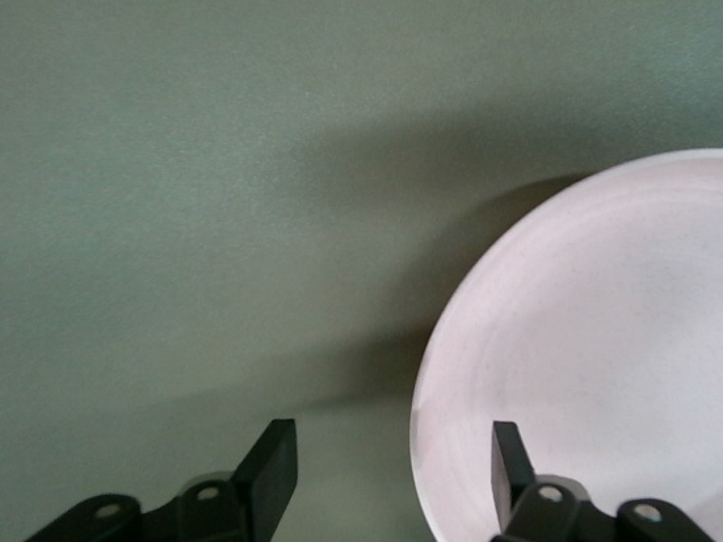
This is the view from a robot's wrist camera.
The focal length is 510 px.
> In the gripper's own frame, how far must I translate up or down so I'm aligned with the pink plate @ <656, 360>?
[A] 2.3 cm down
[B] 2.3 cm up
B
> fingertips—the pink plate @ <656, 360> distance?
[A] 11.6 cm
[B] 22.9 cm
A
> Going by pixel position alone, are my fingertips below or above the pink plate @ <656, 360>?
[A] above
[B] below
B
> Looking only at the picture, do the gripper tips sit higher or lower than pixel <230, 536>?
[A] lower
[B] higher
B
